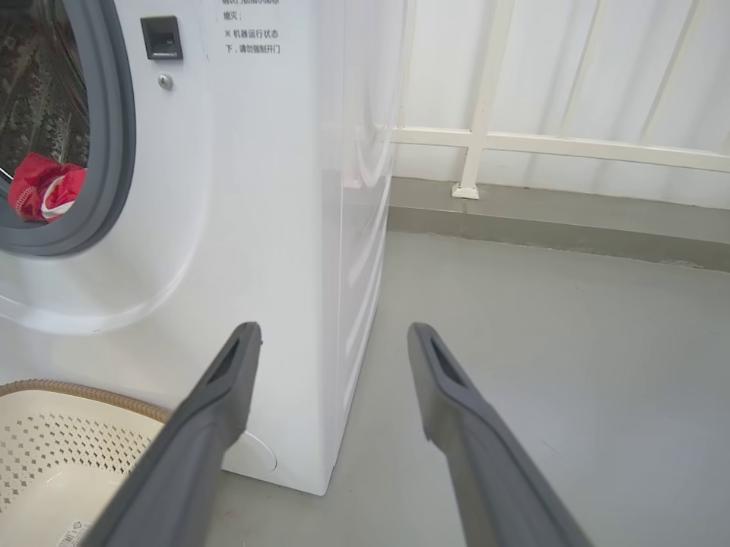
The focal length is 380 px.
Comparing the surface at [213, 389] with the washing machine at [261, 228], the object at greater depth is the washing machine at [261, 228].
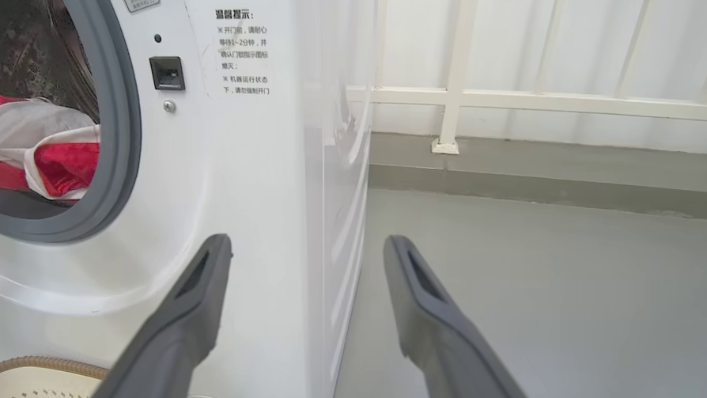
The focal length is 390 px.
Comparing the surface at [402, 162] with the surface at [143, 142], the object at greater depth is the surface at [402, 162].
